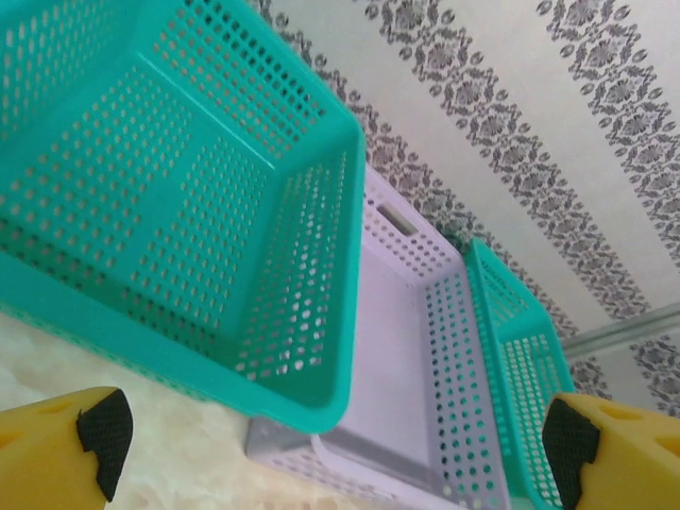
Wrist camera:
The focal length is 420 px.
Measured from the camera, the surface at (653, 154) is 556mm away.
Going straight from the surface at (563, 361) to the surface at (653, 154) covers 329mm.
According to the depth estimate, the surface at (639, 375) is 792mm from the camera.
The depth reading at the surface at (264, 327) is 323mm.
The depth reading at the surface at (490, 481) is 402mm.
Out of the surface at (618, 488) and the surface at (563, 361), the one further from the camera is the surface at (563, 361).
